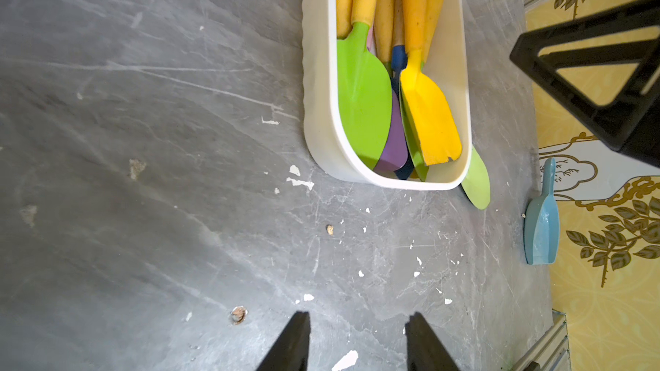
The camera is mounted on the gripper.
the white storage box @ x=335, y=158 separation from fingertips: 3.9 in
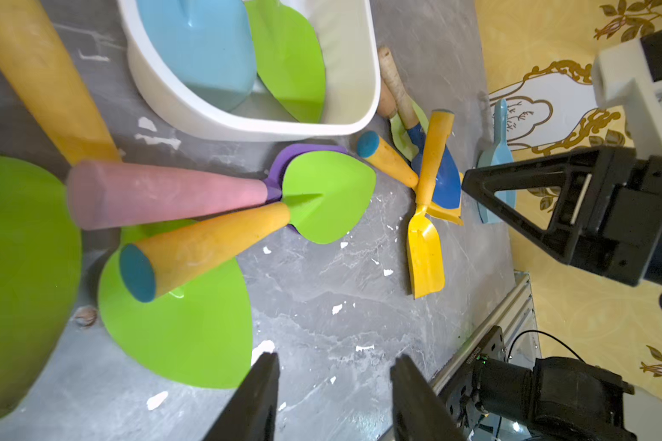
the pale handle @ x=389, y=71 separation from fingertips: 11.4 in
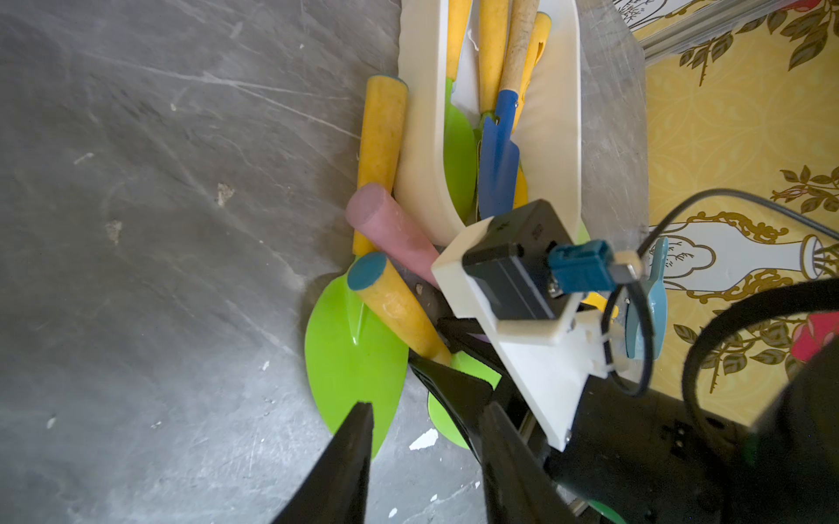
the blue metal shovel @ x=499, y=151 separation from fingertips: 8.5 in
